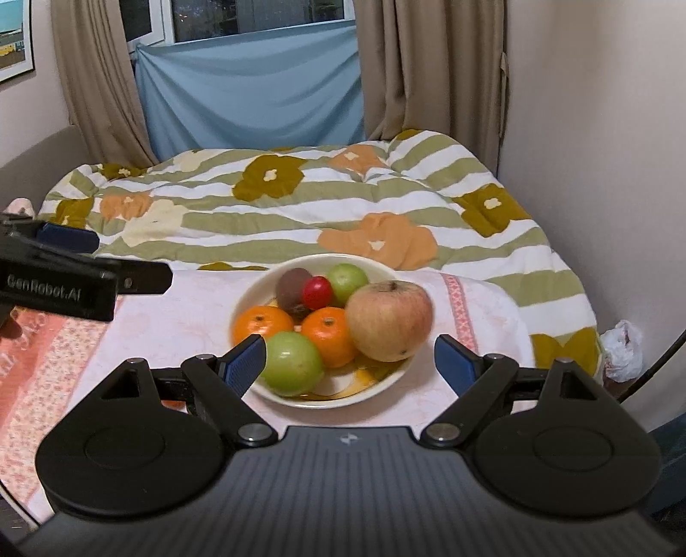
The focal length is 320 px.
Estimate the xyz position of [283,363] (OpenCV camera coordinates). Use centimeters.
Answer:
(-4.8, 7.3, 22.8)

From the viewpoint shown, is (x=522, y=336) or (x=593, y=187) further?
(x=593, y=187)

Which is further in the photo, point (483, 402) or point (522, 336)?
point (522, 336)

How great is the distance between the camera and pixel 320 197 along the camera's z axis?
0.864m

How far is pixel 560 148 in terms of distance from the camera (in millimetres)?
826

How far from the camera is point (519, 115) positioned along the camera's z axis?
3.432 feet

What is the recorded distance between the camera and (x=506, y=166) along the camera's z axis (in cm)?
124.3

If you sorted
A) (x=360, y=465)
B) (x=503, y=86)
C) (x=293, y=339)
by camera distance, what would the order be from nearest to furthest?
(x=360, y=465)
(x=293, y=339)
(x=503, y=86)

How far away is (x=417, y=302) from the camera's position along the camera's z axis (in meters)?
0.236

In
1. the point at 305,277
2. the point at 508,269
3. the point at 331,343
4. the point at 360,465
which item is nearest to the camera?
the point at 360,465

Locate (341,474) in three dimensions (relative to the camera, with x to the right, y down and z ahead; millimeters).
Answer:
(-1, 35, 46)

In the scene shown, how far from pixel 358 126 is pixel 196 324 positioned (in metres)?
1.335

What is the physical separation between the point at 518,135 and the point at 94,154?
6.808 ft

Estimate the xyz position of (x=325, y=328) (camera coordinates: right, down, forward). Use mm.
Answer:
(-20, 55, 277)

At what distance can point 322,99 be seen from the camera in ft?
4.434

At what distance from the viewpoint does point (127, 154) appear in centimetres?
130.3

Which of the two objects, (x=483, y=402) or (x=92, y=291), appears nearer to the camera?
(x=483, y=402)

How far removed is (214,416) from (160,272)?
121 mm

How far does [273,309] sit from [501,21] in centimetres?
139.1

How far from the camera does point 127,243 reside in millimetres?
820

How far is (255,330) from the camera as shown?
272 millimetres

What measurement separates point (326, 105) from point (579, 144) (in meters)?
1.097

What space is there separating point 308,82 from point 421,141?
641 mm
